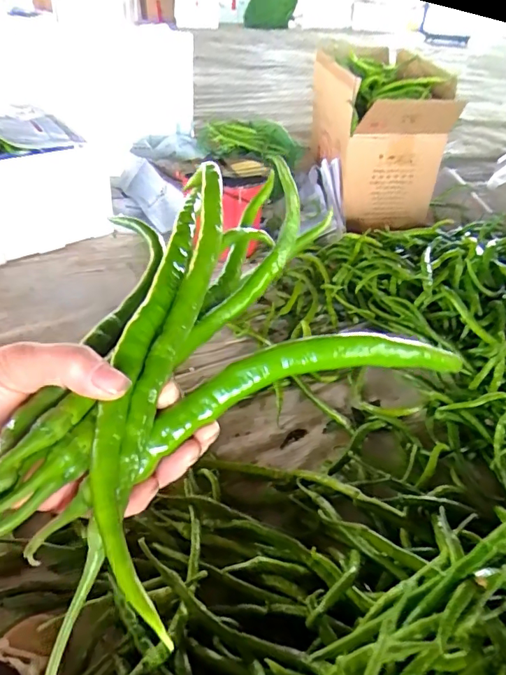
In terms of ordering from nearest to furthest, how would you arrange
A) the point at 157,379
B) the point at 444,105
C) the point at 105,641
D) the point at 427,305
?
the point at 157,379 → the point at 105,641 → the point at 427,305 → the point at 444,105

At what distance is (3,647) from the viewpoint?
0.56 meters

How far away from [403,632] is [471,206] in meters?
1.52

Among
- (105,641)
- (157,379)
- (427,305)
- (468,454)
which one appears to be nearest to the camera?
(157,379)

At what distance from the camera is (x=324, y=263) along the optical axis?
1306 mm

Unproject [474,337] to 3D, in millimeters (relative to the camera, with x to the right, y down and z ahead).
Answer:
(472, 1, 1055)

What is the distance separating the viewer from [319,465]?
813 mm

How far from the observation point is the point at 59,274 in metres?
1.30

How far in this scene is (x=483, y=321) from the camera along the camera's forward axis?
103.7cm

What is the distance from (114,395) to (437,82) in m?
1.57

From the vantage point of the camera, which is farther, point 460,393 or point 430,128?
point 430,128

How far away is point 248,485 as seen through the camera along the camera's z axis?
29.90 inches

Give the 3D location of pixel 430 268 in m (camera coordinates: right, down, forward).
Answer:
(0.389, -0.151, 1.091)

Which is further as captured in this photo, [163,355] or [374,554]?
[374,554]

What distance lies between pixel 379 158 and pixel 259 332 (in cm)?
71.0

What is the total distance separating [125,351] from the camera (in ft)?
0.80

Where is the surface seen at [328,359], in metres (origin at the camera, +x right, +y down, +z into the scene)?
(0.039, 0.012, 0.261)

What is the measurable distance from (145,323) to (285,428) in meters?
0.66

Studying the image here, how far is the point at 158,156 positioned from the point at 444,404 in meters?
1.34

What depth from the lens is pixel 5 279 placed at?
49.11 inches

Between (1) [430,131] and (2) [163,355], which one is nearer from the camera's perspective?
(2) [163,355]

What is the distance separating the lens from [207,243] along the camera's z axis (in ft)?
0.93

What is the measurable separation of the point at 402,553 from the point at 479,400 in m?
0.36
